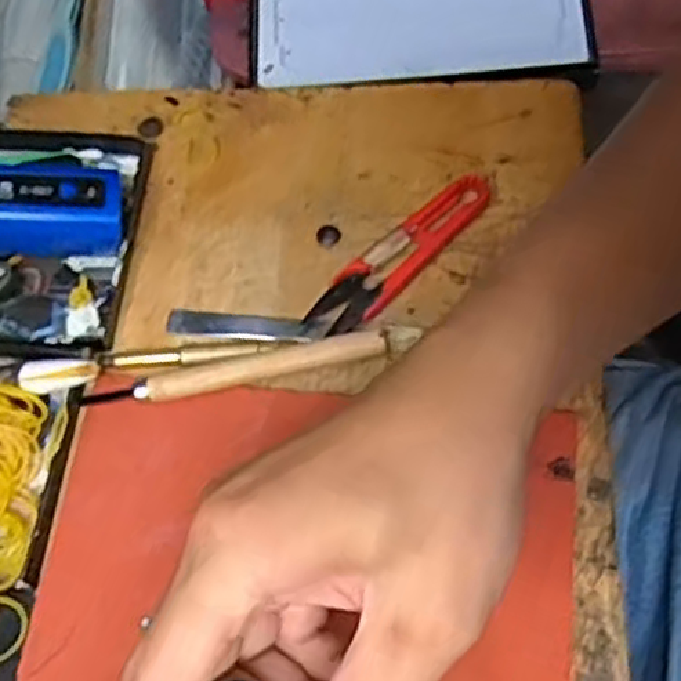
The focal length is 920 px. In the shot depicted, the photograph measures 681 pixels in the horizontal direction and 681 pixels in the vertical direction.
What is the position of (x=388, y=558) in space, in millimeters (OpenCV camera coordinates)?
(12, 55, 235)

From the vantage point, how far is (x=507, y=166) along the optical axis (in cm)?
42.1

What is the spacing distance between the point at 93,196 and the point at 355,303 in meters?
0.121

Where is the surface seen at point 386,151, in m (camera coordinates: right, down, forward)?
(0.022, -0.089, 0.430)

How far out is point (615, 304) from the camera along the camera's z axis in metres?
0.315

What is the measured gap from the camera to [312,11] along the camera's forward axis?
0.478m

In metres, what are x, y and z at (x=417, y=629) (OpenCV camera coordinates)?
(0.020, 0.073, 0.235)

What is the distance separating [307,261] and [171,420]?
0.302ft

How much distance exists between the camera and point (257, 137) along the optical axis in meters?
0.437

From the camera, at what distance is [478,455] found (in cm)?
24.4

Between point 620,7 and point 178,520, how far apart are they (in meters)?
0.342

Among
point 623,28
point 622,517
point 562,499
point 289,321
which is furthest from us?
point 622,517

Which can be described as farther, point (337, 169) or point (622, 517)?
point (622, 517)

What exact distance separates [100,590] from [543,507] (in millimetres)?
176

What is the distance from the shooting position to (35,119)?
456mm

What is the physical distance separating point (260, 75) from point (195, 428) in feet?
0.638

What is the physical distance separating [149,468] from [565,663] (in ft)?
0.583

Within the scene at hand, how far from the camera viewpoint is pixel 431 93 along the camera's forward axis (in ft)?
1.445

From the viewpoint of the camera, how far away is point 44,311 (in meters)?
0.414

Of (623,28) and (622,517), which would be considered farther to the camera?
(622,517)

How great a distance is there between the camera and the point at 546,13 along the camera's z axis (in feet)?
1.531

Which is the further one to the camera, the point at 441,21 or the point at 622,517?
the point at 622,517

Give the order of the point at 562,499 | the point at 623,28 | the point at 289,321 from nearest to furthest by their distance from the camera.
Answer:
the point at 562,499, the point at 289,321, the point at 623,28
